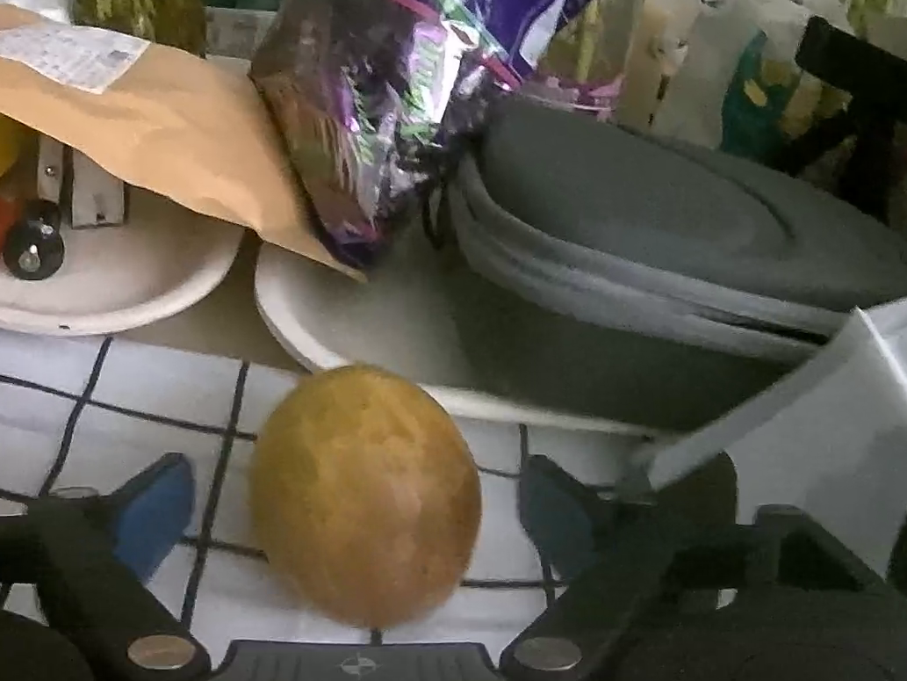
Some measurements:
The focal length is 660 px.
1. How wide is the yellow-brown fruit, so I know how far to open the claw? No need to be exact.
2 in.
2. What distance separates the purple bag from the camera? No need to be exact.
8 in.
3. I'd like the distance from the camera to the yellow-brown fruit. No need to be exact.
5 in.
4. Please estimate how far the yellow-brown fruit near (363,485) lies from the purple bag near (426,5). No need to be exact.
7 in.
